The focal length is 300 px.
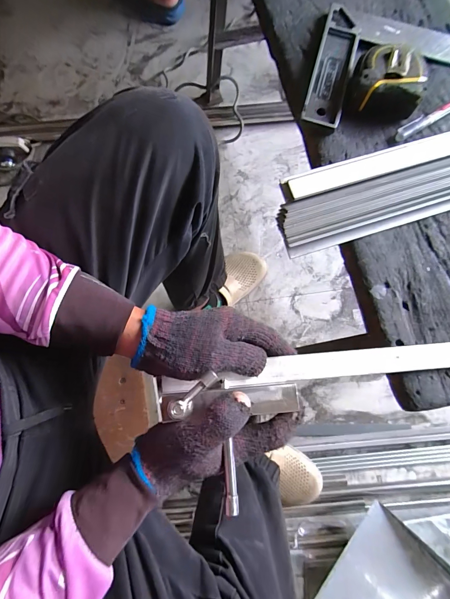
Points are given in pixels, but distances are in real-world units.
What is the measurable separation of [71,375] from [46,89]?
0.915 meters

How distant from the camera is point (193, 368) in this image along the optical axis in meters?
0.264

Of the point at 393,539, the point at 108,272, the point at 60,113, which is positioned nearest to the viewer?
the point at 108,272

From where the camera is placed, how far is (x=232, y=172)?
0.804m

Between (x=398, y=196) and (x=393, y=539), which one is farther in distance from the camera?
(x=393, y=539)

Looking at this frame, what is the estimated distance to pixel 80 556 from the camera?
8.88 inches

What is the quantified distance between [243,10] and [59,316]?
1070 mm

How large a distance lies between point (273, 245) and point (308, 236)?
0.432m

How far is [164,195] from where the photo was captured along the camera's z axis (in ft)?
0.991

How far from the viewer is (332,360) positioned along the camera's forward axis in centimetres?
31.2

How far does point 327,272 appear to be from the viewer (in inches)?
29.58

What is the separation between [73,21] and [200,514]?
1.294m

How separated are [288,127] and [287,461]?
807 mm

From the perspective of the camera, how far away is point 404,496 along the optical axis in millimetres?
654

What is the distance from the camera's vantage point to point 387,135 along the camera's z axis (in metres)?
0.374

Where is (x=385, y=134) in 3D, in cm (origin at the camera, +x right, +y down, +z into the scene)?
(19.7, -20.3, 37.4)

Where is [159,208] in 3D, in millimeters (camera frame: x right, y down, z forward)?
(-66, -92, 308)

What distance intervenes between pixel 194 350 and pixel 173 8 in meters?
1.037

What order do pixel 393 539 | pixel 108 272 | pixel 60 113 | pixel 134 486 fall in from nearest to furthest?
pixel 134 486 < pixel 108 272 < pixel 393 539 < pixel 60 113

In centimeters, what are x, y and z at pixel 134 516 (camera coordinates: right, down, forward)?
(-7.5, 18.1, 25.3)

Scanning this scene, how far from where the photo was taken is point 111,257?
1.094 feet

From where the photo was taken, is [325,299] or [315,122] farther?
[325,299]

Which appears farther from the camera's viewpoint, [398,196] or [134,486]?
[398,196]
